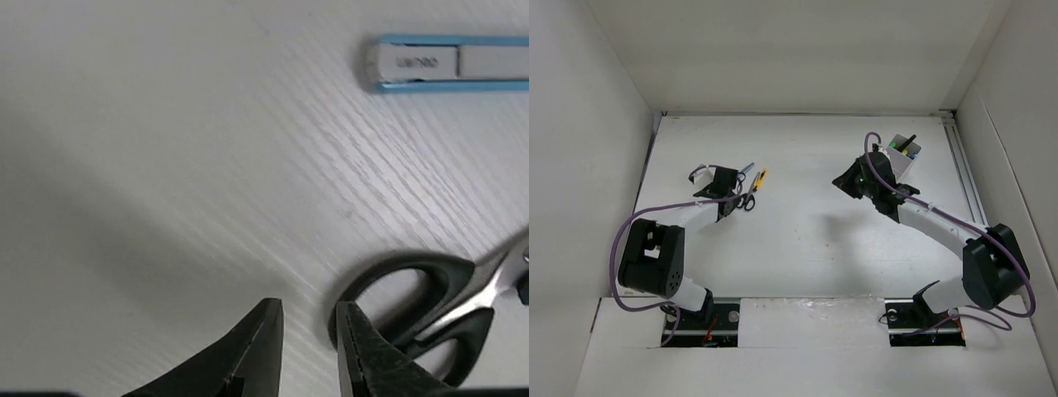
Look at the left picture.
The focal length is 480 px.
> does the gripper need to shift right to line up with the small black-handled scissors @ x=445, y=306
yes
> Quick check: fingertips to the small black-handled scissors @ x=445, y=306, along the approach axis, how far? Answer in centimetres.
1.8
